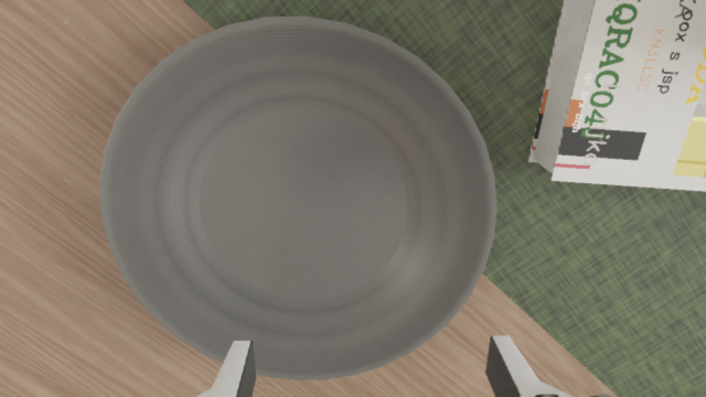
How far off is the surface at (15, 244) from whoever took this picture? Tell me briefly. Somewhere near 24.0 cm.
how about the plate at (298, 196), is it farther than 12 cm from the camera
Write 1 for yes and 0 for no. 1
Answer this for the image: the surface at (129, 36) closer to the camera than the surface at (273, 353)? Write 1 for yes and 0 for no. 1
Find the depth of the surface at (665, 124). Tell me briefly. Estimated at 19.0 cm.
